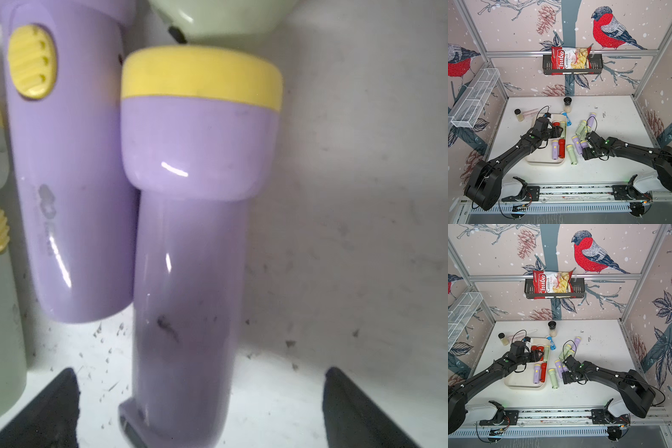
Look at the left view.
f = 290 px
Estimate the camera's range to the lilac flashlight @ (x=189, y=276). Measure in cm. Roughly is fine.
8 cm
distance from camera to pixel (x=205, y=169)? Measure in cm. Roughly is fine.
7 cm
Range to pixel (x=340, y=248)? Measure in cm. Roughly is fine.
11 cm
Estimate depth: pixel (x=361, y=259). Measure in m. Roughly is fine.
0.11 m
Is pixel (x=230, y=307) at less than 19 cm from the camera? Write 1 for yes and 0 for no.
1
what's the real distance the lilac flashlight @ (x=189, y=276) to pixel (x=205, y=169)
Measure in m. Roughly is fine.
0.03 m
